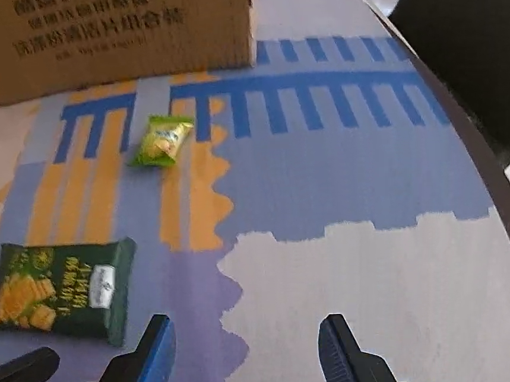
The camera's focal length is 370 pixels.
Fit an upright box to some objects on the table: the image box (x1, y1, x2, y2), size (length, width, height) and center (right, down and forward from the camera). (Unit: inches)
small green candy packet: [131, 115, 195, 167]; [1.5, 1.0, 0.6]; [-2.1, -1.2, 8.4] in

